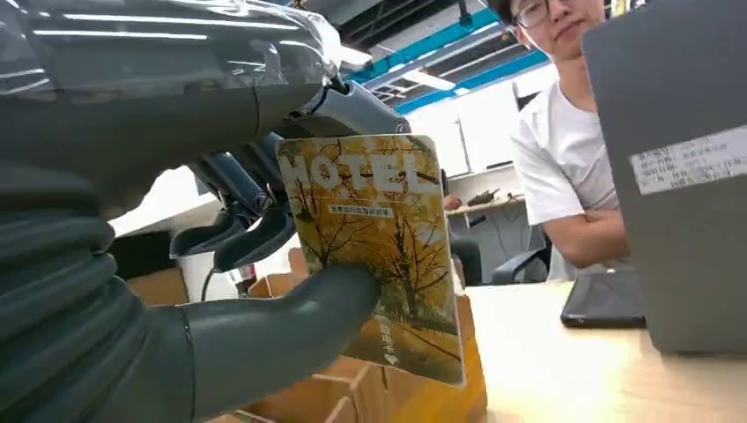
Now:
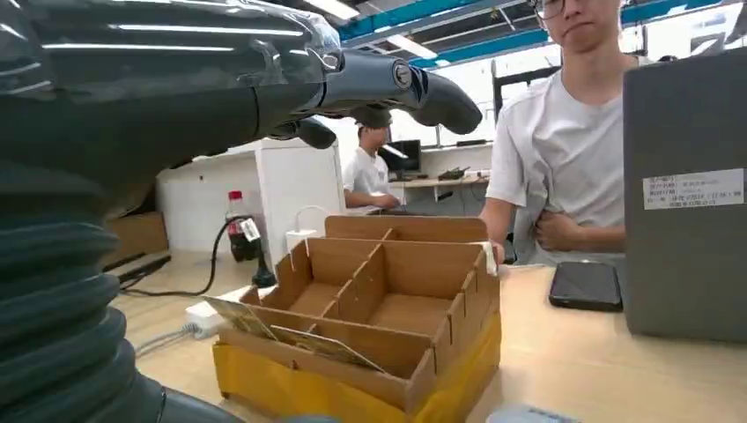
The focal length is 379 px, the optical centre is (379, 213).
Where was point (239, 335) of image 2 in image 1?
hidden
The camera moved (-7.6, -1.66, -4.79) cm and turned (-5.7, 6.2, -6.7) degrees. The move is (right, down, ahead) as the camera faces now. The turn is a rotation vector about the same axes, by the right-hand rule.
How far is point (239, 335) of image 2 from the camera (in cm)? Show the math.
In image 1: hidden, so can't triangulate
Depth: about 31.2 cm
